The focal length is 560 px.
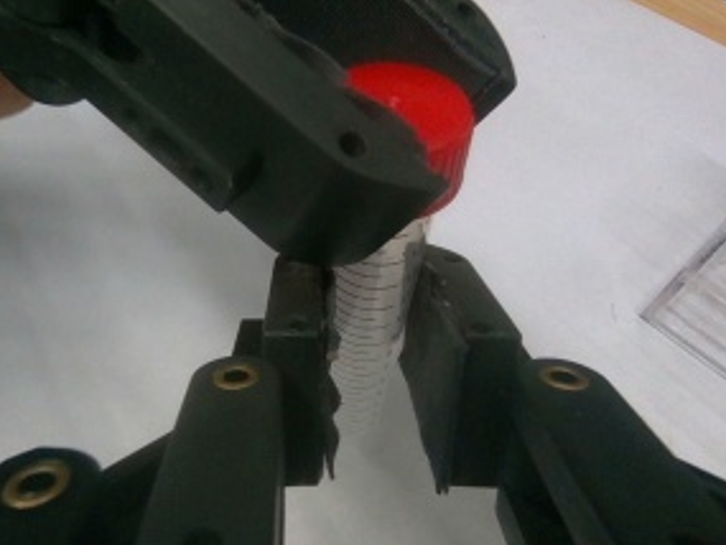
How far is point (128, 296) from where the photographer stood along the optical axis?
0.223 metres

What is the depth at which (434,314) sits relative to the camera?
0.088m

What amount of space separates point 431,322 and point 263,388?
31 mm

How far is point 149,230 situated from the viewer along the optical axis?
244 millimetres

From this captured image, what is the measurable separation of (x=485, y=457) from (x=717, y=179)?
26.7cm

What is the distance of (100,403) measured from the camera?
0.195 metres

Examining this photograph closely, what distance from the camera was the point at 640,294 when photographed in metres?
0.243

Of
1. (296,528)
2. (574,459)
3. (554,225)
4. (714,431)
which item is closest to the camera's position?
(574,459)

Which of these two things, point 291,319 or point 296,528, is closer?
point 291,319

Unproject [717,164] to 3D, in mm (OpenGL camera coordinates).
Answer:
(177, 55, -294)

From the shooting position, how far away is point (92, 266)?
0.230 m

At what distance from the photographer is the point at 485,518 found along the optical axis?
186 millimetres

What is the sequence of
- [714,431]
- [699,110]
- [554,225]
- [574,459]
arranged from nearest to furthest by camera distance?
[574,459] < [714,431] < [554,225] < [699,110]

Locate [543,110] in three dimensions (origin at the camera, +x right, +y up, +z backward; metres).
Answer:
(0.098, 0.089, -0.311)

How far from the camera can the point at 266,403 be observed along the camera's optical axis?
66 mm

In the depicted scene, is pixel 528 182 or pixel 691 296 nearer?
pixel 691 296

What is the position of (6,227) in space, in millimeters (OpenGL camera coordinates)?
(-163, 20, -238)

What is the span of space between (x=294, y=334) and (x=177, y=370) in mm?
147

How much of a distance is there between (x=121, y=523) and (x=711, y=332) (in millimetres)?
229

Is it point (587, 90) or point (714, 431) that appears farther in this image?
point (587, 90)

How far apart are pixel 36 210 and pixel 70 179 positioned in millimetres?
23

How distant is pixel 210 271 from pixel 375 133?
179mm

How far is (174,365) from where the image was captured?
0.207 metres
